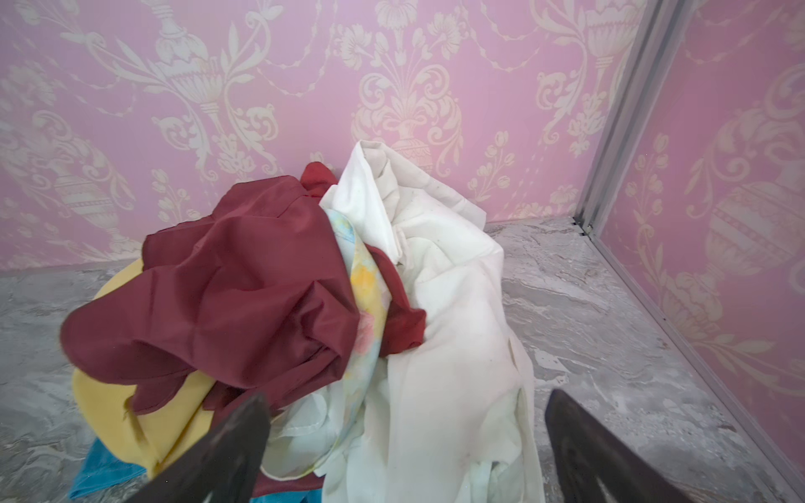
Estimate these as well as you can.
[request] Which vertical direction in the image should the gripper move in to avoid contact with the white cloth at column 442, row 437?
Options: up | down
[reply] up
[request] Across the image, toward the blue fabric at column 105, row 472, which way does the white cloth at column 442, row 437 need to go? Left or right?
Options: left | right
[reply] left
[request] Left or right: which way does the white cloth at column 442, row 437 travel to reach the yellow cloth at column 149, row 439 in this shot?
Options: right | left
[reply] left
[request] If the camera-carrying gripper advances 0.063 m, do the fingertips stop short of the point even with the blue fabric at column 105, row 472?
Options: No | Yes
[reply] Yes
[request] Should the gripper go down or up in the frame to widen its gap from the yellow cloth at column 149, row 439?
Options: down | up
[reply] up
[request] Would a robot that picked up the white cloth at column 442, row 437 and carried it to the blue fabric at column 105, row 472 need to move it farther from the camera or closer to the camera?
Options: closer | farther
[reply] farther
[request] Gripper should avoid the blue fabric at column 105, row 472. Up or down in the image?
Options: up | down
[reply] up
